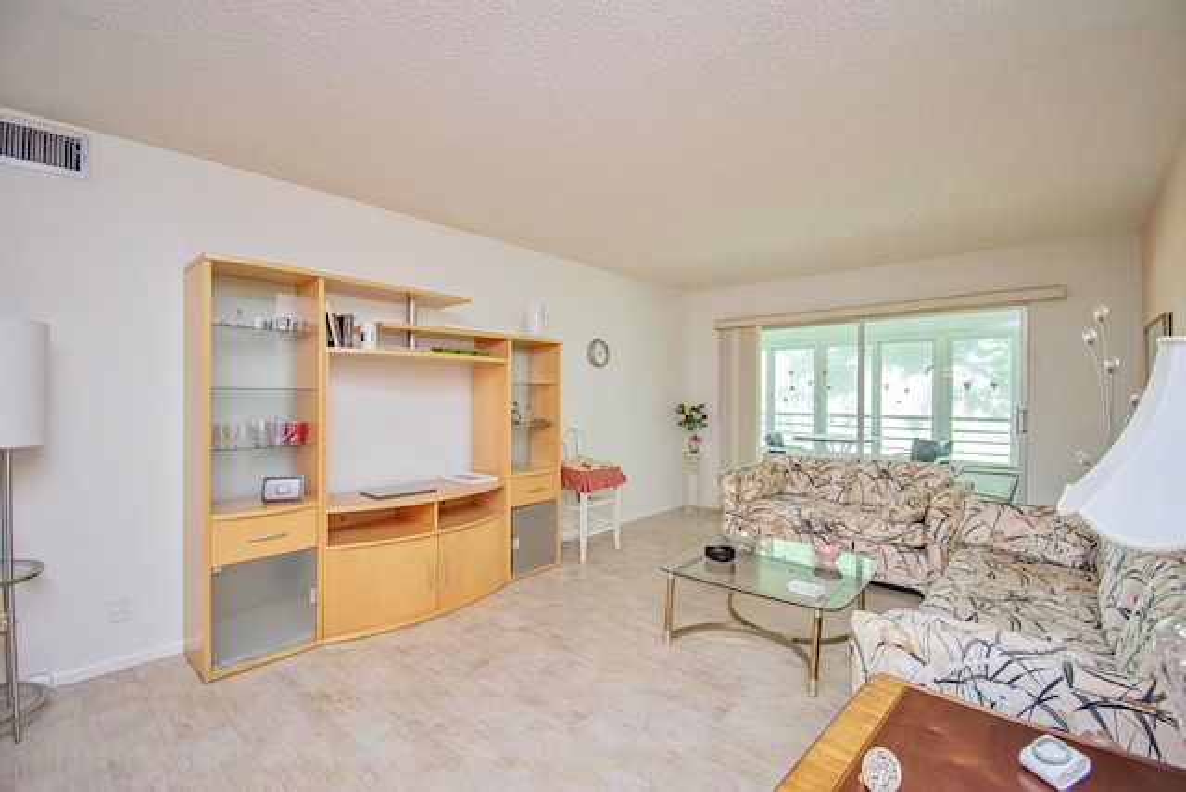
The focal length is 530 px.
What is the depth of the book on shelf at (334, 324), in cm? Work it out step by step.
Edge pixels: (327, 301), (338, 347)
True size: about 25.9 cm
Size in pixels = sqrt((338 - 327)^2 + (347 - 301)^2) = 47 px
Depth = focal length * true size / size in pixels = 530 * 25.9 / 47 = 292.1 cm
